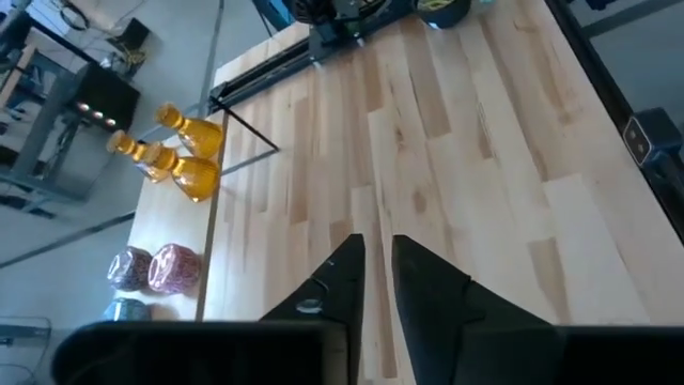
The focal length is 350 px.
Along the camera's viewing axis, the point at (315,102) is 71.6 centimeters out.
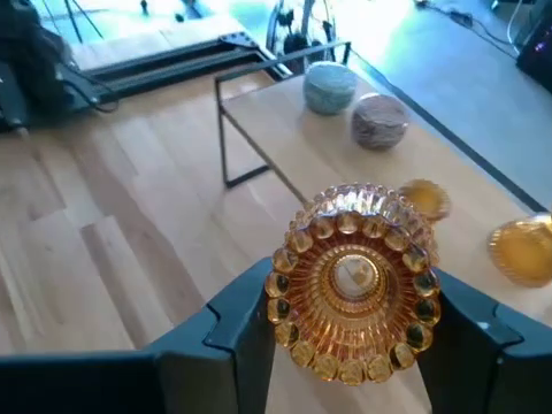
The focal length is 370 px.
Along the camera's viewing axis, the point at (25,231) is 49.5 centimeters out.
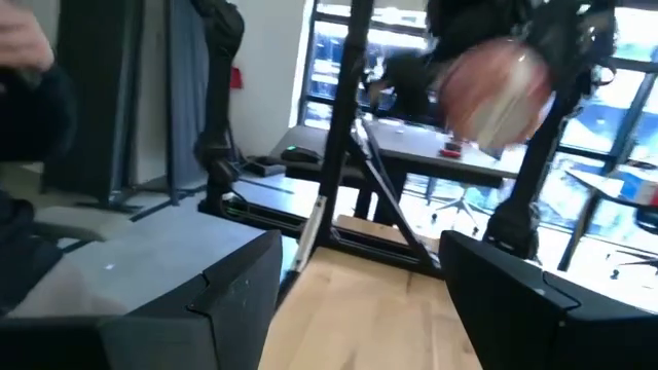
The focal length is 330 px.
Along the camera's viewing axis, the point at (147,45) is 242.2 centimeters out.
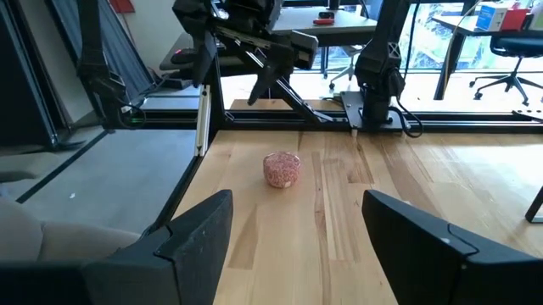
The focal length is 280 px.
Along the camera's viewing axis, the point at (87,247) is 63.4 centimeters out.
